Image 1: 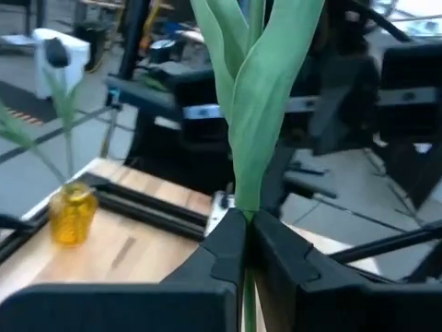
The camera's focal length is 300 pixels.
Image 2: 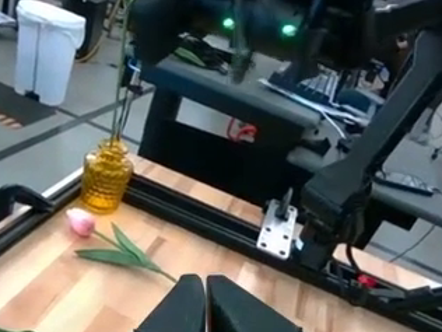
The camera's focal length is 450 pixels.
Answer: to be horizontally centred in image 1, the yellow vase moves right.
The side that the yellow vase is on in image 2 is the left.
